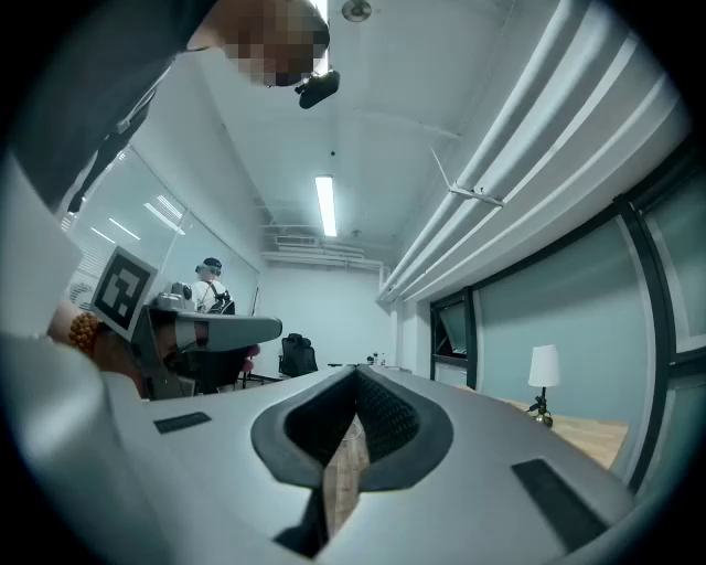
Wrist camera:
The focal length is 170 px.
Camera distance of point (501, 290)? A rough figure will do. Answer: 1.3 meters
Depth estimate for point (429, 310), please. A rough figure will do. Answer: 2.6 meters
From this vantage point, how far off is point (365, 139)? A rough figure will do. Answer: 1.6 meters
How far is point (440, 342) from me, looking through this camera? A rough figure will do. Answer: 2.4 meters
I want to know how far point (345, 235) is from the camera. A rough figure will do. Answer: 3.5 meters
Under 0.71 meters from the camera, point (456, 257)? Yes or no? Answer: no
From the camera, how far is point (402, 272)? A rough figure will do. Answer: 2.0 meters
